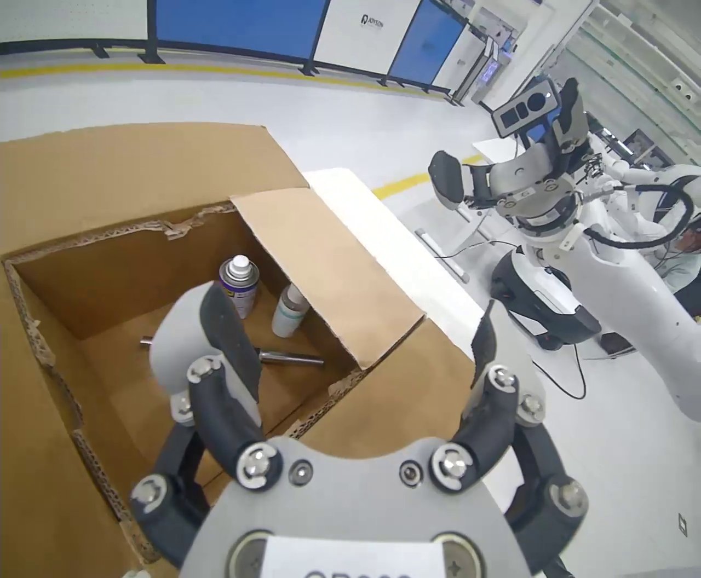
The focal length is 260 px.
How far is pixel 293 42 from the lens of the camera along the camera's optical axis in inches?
84.67

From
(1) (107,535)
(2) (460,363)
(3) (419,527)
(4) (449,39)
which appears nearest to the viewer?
(3) (419,527)

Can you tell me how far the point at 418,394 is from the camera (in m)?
0.252

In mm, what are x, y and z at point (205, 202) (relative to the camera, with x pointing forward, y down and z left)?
(268, -91, 160)

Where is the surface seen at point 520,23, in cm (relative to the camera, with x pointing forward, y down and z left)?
(445.2, -505.2, -308.1)

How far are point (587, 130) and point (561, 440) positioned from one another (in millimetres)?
1768

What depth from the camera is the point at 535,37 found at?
4.298 metres

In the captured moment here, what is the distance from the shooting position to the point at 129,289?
27.4 cm

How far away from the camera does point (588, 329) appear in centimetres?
146.9

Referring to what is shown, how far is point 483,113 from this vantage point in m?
4.862

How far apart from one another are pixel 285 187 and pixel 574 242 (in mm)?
355

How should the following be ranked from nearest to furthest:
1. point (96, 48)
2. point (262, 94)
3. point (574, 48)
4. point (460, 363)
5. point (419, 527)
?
point (419, 527) < point (460, 363) < point (96, 48) < point (262, 94) < point (574, 48)

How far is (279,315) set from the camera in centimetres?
34.6

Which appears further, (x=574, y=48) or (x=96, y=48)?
(x=574, y=48)

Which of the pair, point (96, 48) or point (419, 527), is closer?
point (419, 527)

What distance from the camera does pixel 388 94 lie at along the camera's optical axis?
10.298 feet

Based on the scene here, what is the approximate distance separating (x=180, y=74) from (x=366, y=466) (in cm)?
247.8

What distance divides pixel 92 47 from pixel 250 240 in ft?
7.329

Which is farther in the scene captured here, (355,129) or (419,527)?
(355,129)

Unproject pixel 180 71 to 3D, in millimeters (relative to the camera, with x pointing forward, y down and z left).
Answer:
(1657, -1479, 1211)

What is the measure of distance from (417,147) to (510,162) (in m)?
2.781

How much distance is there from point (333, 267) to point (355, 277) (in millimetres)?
27

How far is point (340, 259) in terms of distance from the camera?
302mm
